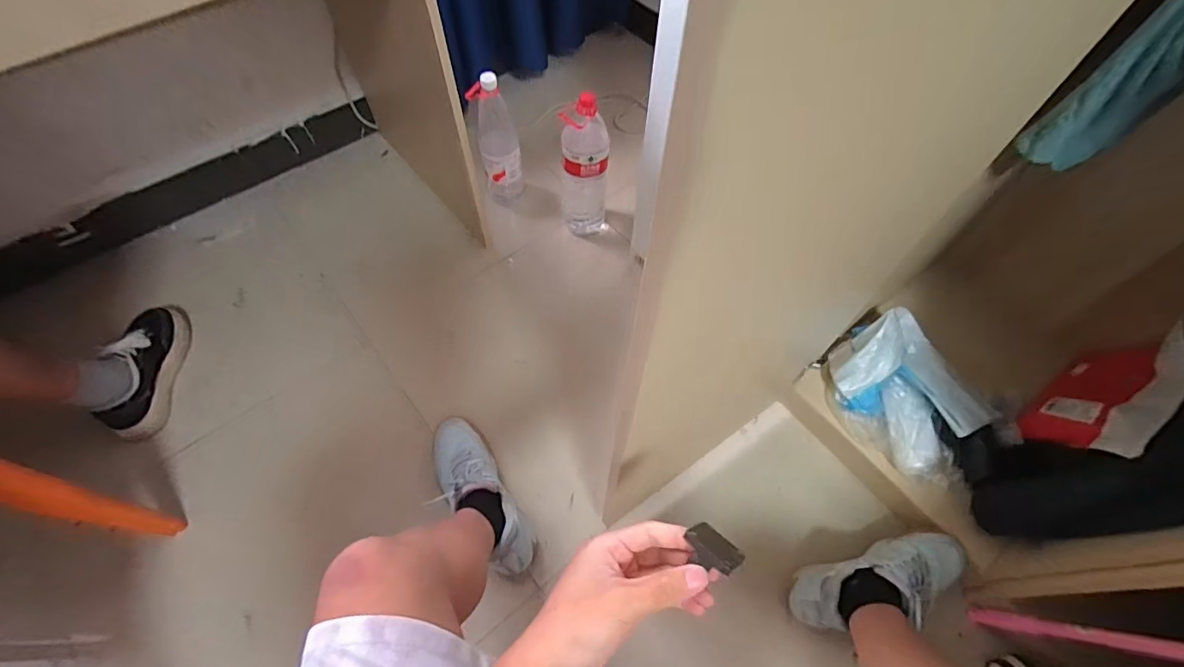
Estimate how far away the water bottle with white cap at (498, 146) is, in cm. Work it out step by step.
Opposite edges: (480, 74), (513, 203)
True span ≈ 31.1 cm
Span in pixels = √((513 − 480)² + (203 − 74)²) = 133 px
Focal length ≈ 510 px
Distance = focal length × true span / span in pixels = 510 × 31.1 / 133 = 119.3 cm
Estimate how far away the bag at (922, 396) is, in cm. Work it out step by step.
Opposite edges: (850, 344), (963, 477)
True span ≈ 29.5 cm
Span in pixels = √((963 − 850)² + (477 − 344)²) = 175 px
Distance = focal length × true span / span in pixels = 510 × 29.5 / 175 = 86.0 cm
